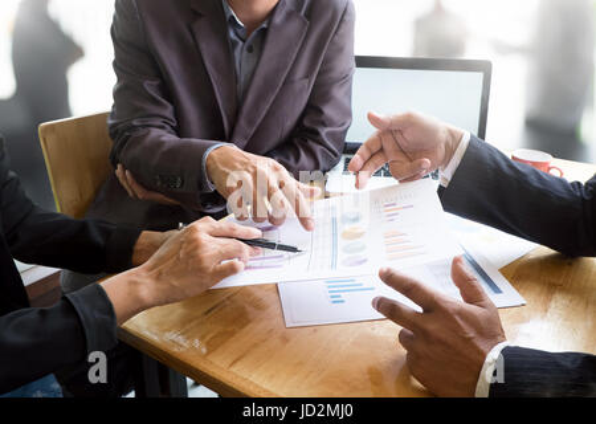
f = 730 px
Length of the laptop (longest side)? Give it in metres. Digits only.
0.383
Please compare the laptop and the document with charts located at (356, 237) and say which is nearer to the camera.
document with charts
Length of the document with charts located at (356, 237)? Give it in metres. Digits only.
0.272
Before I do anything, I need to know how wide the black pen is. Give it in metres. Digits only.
0.009
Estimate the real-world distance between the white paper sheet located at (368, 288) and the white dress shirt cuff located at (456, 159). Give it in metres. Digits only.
0.231
